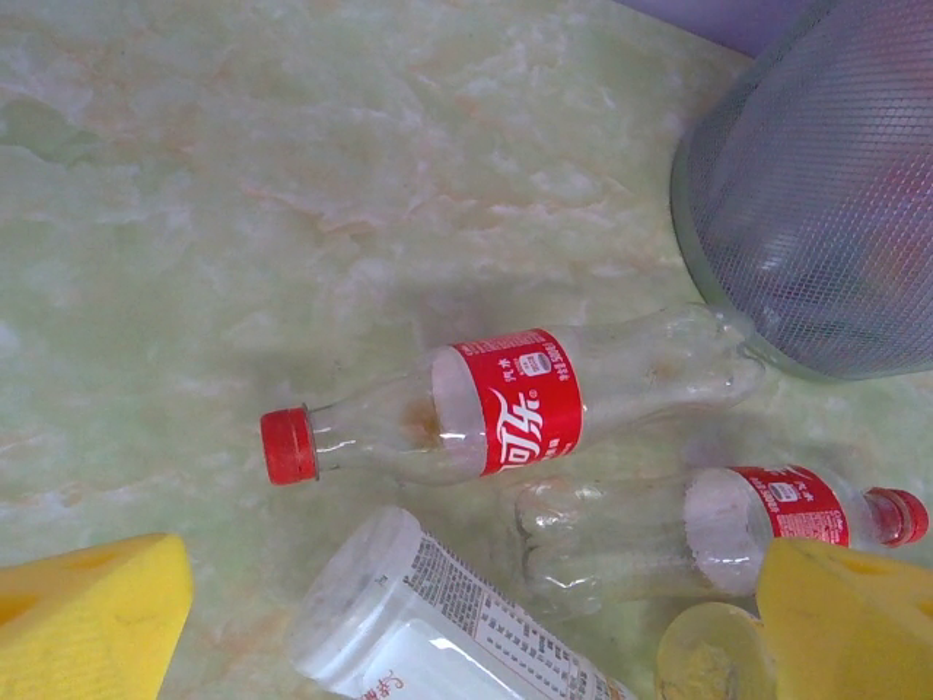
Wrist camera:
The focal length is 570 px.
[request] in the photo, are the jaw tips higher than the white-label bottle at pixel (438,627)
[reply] yes
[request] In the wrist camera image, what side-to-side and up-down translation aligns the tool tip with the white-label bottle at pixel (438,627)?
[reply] 1 centimetre left, 11 centimetres down
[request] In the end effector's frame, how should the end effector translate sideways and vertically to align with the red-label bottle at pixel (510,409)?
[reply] 1 centimetre right, 6 centimetres down
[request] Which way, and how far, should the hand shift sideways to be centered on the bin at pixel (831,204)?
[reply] 16 centimetres right
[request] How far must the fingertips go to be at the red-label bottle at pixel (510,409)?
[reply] 14 centimetres
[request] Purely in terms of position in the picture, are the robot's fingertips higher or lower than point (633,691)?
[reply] higher
